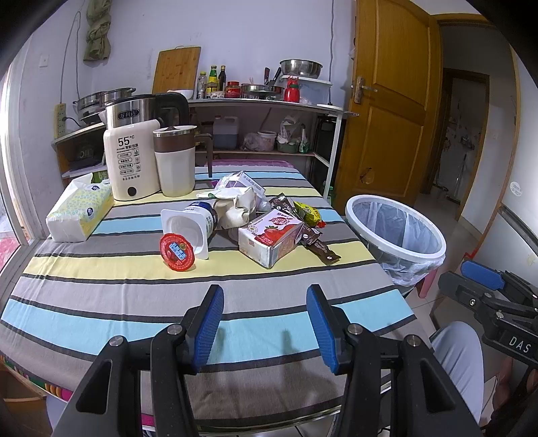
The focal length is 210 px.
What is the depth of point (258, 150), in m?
1.233
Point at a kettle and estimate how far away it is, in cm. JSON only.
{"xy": [133, 117], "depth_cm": 29.2}
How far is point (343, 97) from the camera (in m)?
1.220
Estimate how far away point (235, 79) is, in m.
1.082
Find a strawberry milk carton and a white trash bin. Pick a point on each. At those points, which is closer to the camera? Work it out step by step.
Strawberry milk carton: pixel (271, 235), depth ≈ 24.4 cm
White trash bin: pixel (404, 241), depth ≈ 44.3 cm
Comparison: 24.4 < 44.3
Answer: strawberry milk carton
